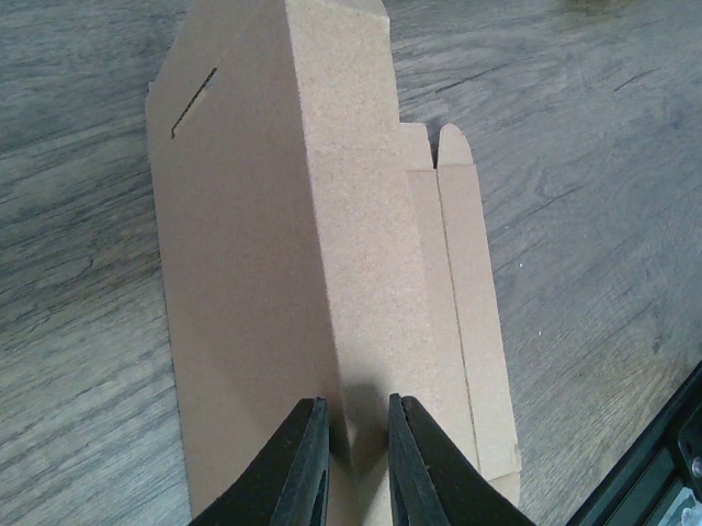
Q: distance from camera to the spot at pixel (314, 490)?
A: 7.2 cm.
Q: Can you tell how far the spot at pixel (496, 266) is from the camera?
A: 28.5 cm.
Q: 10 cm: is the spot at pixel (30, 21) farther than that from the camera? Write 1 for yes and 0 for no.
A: 1
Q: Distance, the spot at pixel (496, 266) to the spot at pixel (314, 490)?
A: 23.8 cm.
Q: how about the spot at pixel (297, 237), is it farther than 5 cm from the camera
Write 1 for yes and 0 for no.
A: 1
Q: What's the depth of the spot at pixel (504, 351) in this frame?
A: 28.1 cm.
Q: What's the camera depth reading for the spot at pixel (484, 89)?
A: 29.7 cm.
